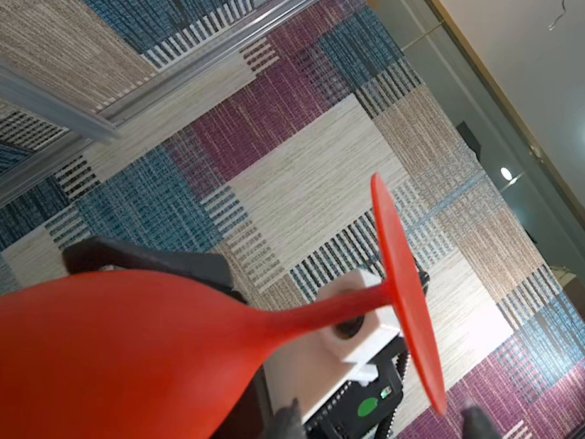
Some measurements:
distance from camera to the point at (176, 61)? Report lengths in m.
0.857 metres
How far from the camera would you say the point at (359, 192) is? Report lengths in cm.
83.5 centimetres
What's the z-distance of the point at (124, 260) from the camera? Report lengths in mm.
193 millimetres
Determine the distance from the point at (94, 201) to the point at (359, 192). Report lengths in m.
0.500 metres
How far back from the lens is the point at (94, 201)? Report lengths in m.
0.897 metres
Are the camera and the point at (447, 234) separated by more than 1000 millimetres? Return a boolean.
false
